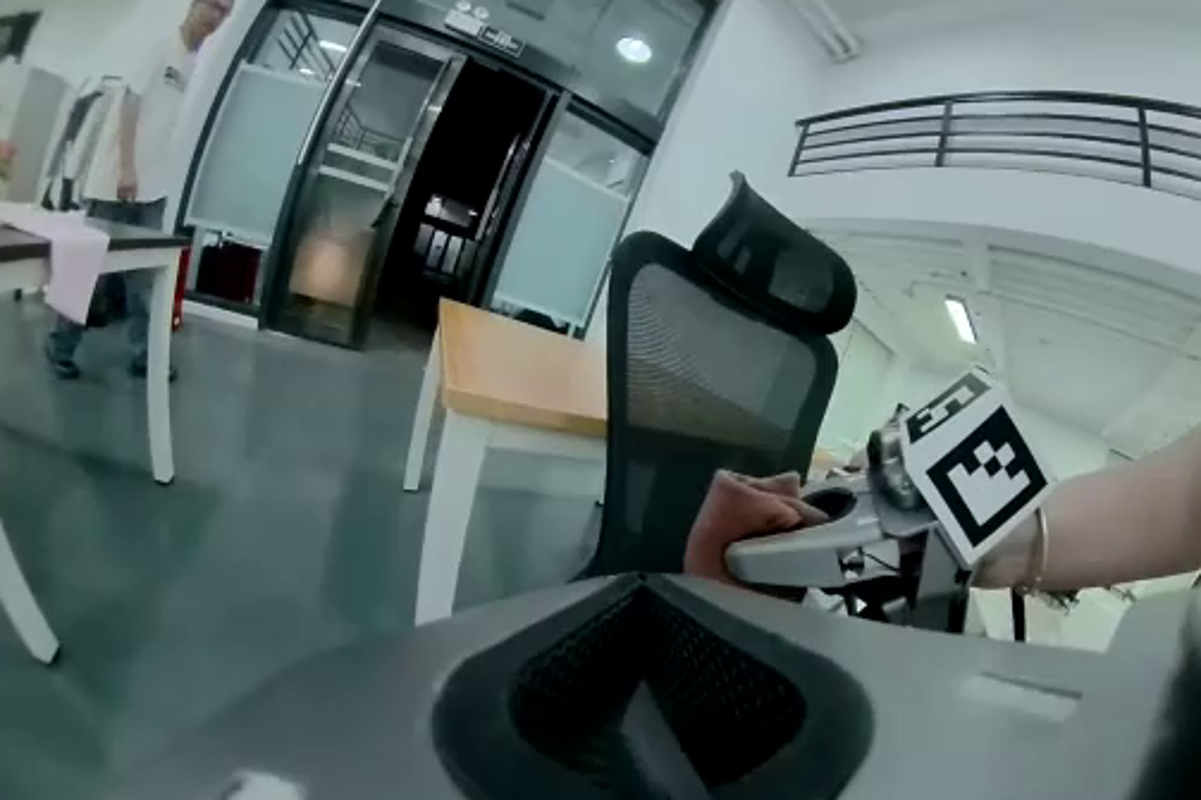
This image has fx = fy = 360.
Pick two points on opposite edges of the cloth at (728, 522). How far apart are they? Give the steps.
Real size ≈ 9.1 cm
Opposite edges: (686, 550), (798, 478)
Size in pixels = sqrt((798 - 686)^2 + (550 - 478)^2) = 133 px
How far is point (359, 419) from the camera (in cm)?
152.1
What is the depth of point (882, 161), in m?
2.39
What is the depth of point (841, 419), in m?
5.07
